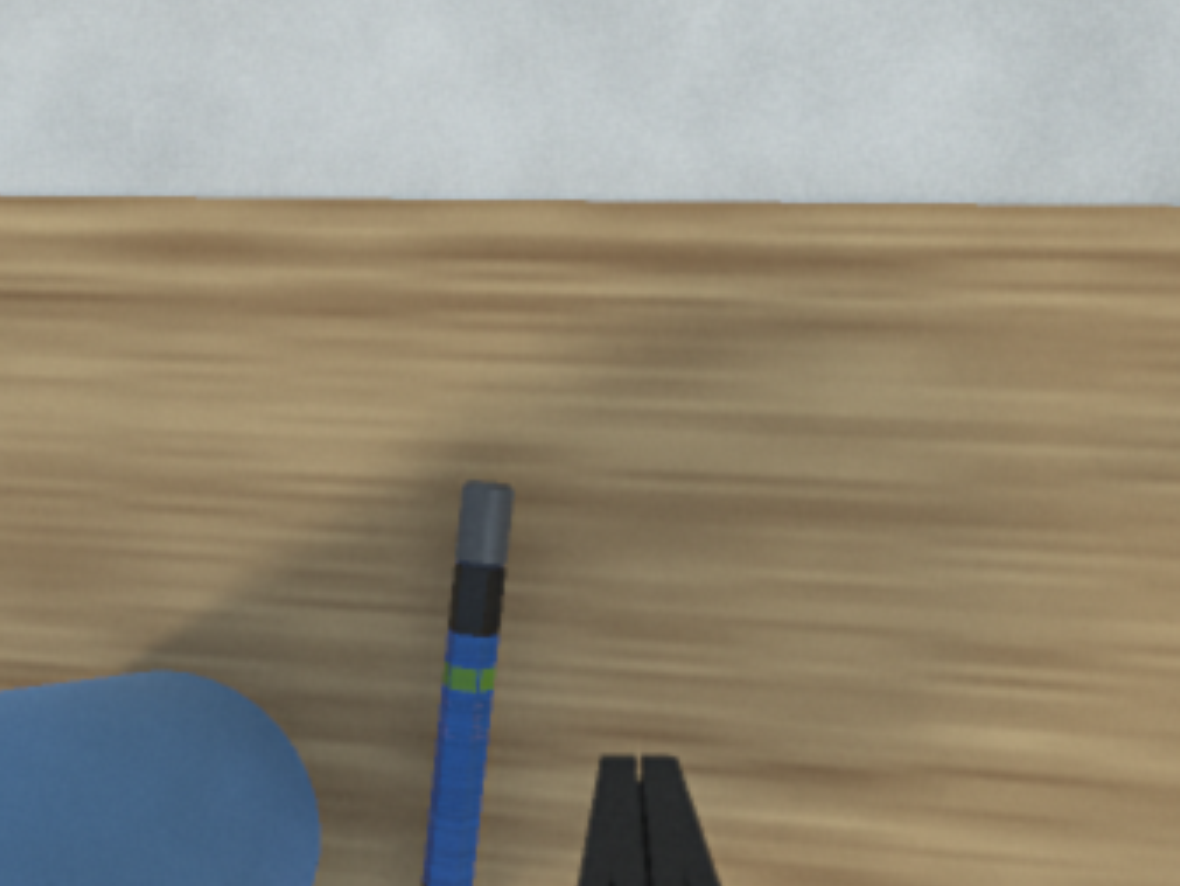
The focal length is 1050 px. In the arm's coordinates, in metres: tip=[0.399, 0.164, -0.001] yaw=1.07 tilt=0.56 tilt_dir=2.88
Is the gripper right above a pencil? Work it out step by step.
Pencil: at (449, 852)
Where the gripper would land: (664, 665)
Gap right in the image ≈ -0.036 m
Gap up in the image ≈ -0.034 m
Image right, in the arm's axes = (cos(yaw), sin(yaw)) = (cos(1.07), sin(1.07)) = (0.480, 0.877)
Image up, in the arm's axes = (-sin(yaw), cos(yaw)) = (-0.877, 0.480)
Move = gap right * image right + gap up * image up = -0.036 * (0.480, 0.877) + (-0.034) * (-0.877, 0.480) = (0.013, -0.048) m
New position = tip + move = (0.399, 0.164) + (0.013, -0.048) = (0.412, 0.116) m
Distance to move = sqrt(0.013^2 + (-0.048)^2) = 0.050 m
Lined up (within 0.02 m)? 0.050 >= 0.02, so no
